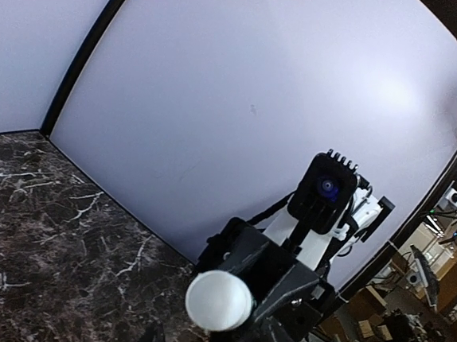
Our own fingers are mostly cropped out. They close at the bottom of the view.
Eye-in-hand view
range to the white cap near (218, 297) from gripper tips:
1.7 centimeters
